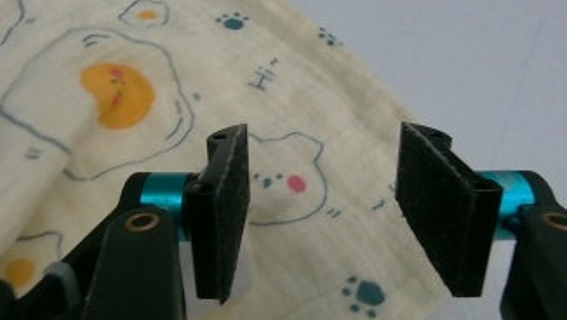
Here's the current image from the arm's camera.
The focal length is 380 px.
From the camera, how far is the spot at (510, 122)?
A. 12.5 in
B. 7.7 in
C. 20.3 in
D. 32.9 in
B. 7.7 in
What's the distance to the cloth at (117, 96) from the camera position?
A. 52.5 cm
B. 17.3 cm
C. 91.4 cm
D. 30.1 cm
B. 17.3 cm
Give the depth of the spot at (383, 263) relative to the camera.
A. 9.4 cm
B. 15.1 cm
B. 15.1 cm
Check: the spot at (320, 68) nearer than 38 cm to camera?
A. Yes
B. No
A. Yes
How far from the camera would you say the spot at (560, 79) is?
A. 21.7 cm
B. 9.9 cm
A. 21.7 cm
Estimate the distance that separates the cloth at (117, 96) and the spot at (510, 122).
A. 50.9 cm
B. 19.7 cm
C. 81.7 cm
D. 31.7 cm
B. 19.7 cm
